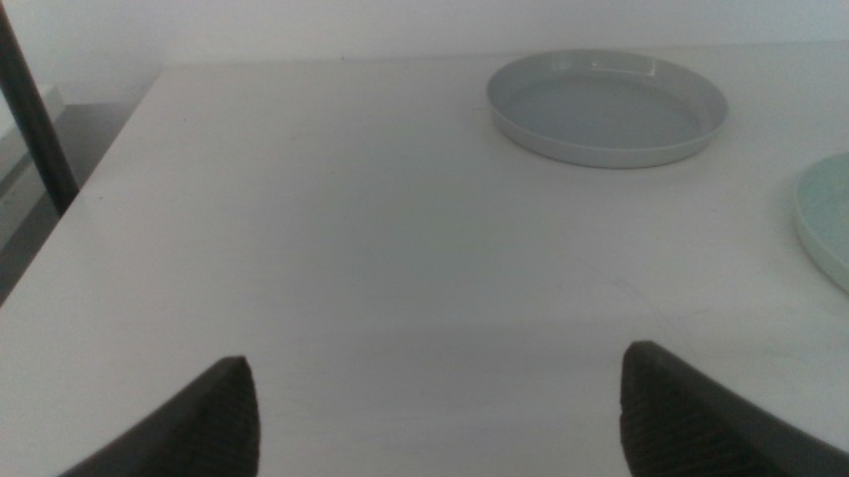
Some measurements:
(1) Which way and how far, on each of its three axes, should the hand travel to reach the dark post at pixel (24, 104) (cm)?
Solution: Left 24.7 centimeters; up 1.8 centimeters; forward 27.2 centimeters.
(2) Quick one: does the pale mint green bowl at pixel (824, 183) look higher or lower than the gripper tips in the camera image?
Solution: Higher.
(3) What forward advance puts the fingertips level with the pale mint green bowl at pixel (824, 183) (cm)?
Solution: 28.6 centimeters.
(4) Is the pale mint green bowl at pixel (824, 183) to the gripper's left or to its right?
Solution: Right.
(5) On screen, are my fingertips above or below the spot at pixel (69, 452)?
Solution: Above.
